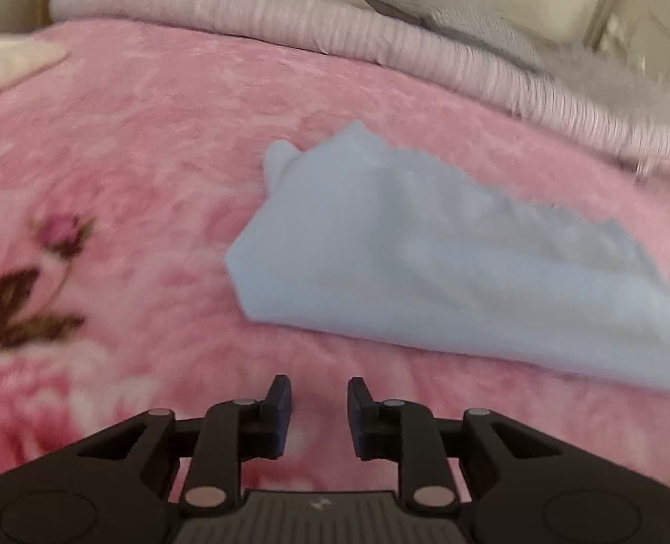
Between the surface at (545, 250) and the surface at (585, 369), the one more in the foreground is the surface at (585, 369).
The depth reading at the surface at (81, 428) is 11.9 centimeters.
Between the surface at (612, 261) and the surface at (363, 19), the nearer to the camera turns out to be the surface at (612, 261).
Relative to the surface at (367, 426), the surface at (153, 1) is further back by 50.9 centimeters.
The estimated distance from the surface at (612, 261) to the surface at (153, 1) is 91.5 centimeters.
